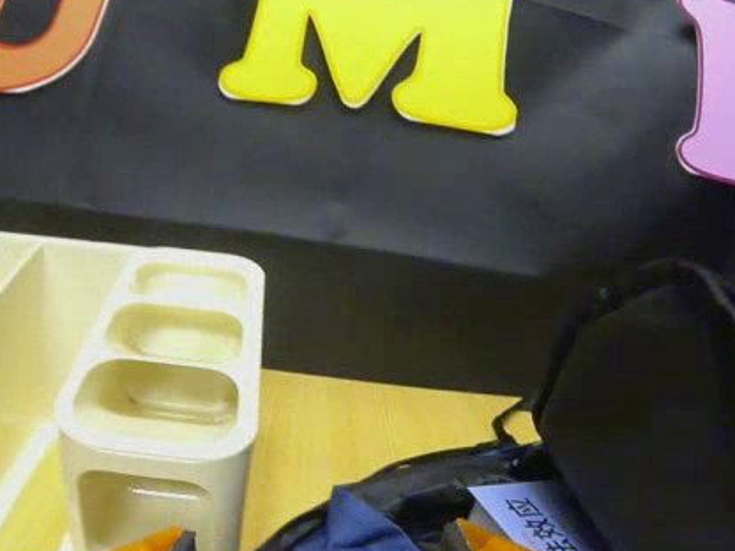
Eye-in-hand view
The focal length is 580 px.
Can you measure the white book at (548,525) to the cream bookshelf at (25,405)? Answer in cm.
~40.8 cm.
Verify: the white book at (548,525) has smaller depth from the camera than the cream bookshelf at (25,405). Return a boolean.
True
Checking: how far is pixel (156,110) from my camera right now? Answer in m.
~0.590 m.
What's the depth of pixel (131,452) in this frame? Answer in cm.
~22.4 cm.
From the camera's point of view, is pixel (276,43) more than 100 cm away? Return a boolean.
False
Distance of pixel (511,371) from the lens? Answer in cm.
~68.3 cm.
